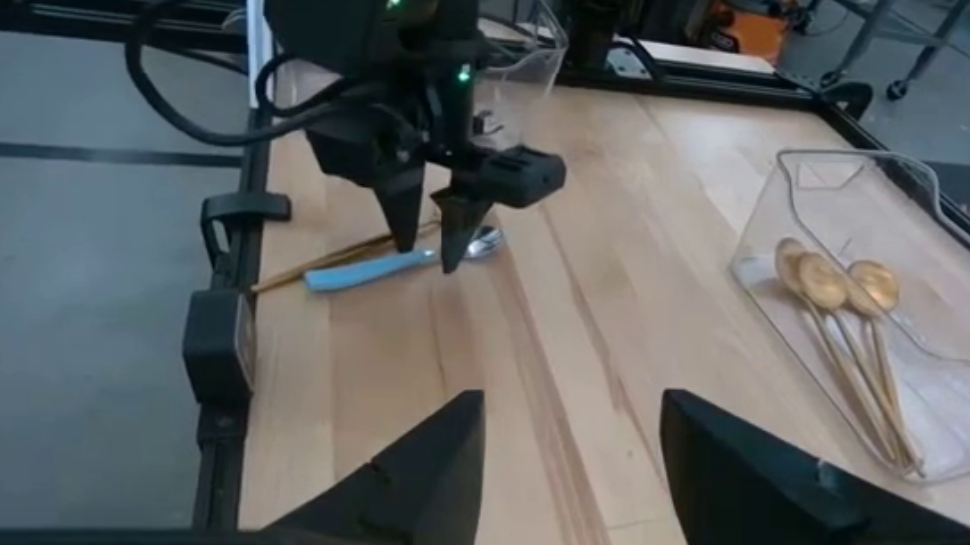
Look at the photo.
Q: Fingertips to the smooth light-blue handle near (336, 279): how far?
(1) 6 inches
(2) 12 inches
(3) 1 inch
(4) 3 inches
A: 2
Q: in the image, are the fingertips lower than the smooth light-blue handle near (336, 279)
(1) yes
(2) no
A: 1
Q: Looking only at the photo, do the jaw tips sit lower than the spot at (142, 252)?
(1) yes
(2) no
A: 1
